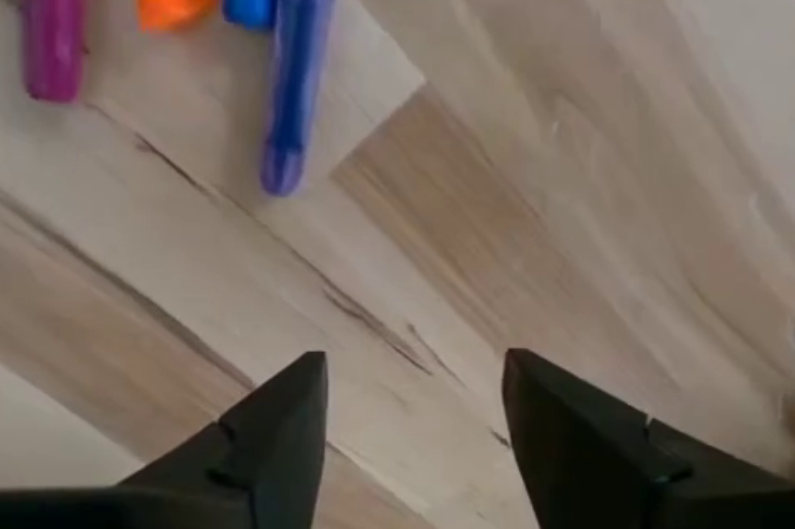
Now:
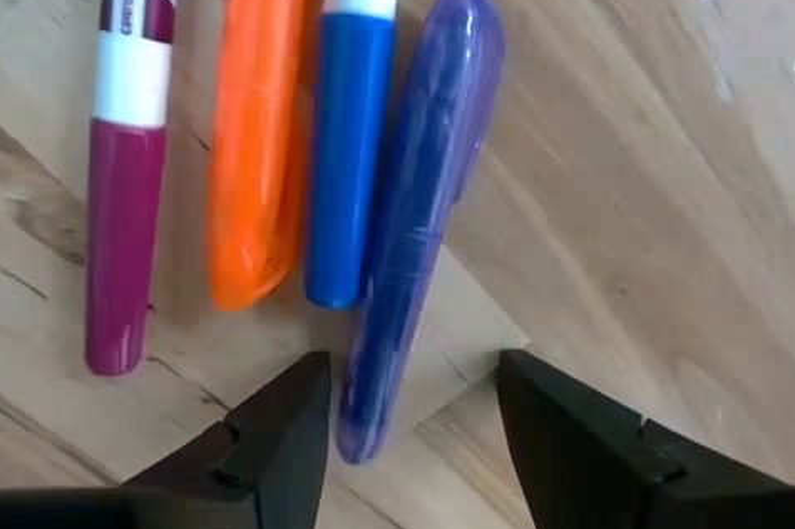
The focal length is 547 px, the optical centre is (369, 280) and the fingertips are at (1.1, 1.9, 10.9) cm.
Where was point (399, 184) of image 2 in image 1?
out of view
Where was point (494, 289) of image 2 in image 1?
[391, 28]
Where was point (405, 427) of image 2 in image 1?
[322, 170]
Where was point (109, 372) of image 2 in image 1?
[50, 96]
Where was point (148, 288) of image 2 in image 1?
[82, 27]
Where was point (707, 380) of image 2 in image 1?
[580, 118]
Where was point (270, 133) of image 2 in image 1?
out of view
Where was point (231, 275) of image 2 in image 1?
out of view
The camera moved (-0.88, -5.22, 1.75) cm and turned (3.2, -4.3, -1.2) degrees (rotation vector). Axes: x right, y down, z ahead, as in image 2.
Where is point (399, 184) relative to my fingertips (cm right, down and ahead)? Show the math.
Same point in image 1: out of view, so can't triangulate
Depth: about 9.1 cm
Right of the camera = (x - centre x) * depth / focal length = (399 - 369) * 9.1 / 547 = 0.5 cm
Down from the camera = (y - centre y) * depth / focal length = (184 - 280) * 9.1 / 547 = -1.6 cm
From the fingertips = (right, down, depth) - fingertips = (0.5, -1.6, 9.1) - (1.1, 1.9, 10.9) = (-0.6, -3.5, -1.8) cm
Would the fingertips close on that exact spot? no
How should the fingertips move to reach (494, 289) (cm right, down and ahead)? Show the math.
Same point in image 1: (391, 28)
Lens distortion: small
Corrected for the turn = (391, 28) rotated by (-3.2, 4.3, 1.2) degrees = (436, 64)
Parallax in y = 64 - 289 = -225 px
Pixels from centre = 64 - 280 = -216 px
Depth = (focal length * move down - pixels from centre * move ahead) / parallax = (547 * (-5.22) - (-216) * 1.75) / (-225) = (-2855.34 - (-378)) / (-225) = -2477.34 / (-225) = 11.0 cm
Right of the camera = (x - centre x) * depth / focal length = (494 - 369) * 11.0 / 547 = 2.5 cm
Down from the camera = (y - centre y) * depth / focal length = (289 - 280) * 11.0 / 547 = 0.2 cm
From the fingertips = (right, down, depth) - fingertips = (2.5, 0.2, 11.0) - (1.1, 1.9, 10.9) = (1.4, -1.7, 0.1) cm
Would the fingertips close on that exact spot? maybe
